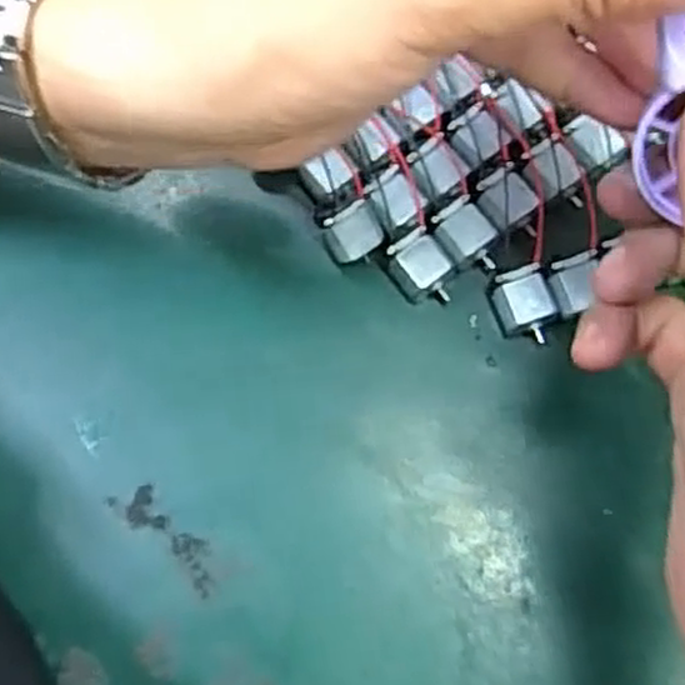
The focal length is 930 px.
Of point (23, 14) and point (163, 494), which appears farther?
point (163, 494)

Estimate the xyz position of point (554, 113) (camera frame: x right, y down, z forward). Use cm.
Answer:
(7.8, -8.4, 33.7)

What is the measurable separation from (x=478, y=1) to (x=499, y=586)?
0.650 feet

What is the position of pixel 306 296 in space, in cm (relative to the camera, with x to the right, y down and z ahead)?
(-1.3, -1.7, 34.1)

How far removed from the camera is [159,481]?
0.324 metres

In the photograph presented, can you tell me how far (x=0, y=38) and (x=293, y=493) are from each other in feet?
0.571

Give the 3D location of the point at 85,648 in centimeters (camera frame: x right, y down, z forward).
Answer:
(-8.5, 10.1, 31.1)

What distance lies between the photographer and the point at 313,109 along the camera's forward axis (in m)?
0.204

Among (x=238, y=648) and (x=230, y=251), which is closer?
(x=238, y=648)

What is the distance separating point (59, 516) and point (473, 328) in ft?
0.520

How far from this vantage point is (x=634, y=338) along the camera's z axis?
0.828 ft

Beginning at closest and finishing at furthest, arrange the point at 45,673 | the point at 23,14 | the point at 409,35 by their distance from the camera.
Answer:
the point at 409,35 < the point at 23,14 < the point at 45,673

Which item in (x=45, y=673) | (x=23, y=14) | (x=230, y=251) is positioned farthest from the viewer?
(x=230, y=251)

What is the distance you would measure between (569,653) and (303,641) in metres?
0.087

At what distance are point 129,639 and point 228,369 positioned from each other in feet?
0.315

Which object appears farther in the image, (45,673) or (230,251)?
(230,251)

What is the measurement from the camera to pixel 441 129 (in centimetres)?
33.7

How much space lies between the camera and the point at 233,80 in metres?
0.197

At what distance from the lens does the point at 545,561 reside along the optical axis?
313 mm

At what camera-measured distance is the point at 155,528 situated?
0.320 meters

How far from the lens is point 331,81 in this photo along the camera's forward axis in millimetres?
198

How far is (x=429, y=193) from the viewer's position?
334 millimetres

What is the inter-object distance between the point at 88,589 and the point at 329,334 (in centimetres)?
12.0
